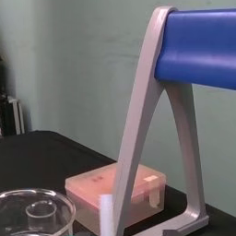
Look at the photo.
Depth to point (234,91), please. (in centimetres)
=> Depth: 77.7cm.
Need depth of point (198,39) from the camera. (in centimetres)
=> Approximately 33.3cm.
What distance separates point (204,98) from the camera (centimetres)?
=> That's 84.7cm.
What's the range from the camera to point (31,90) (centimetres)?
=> Roughly 173.0cm.
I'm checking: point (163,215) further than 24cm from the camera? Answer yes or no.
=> yes
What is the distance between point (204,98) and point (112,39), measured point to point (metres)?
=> ~0.388m
